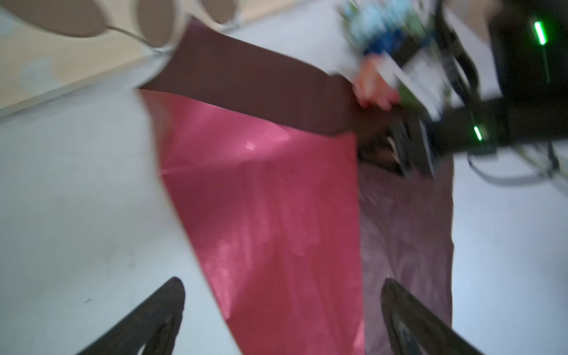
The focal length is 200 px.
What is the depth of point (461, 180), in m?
0.329
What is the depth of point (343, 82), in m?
0.366
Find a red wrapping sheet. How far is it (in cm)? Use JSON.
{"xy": [261, 181], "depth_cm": 29.4}
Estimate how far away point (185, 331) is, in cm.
23.1
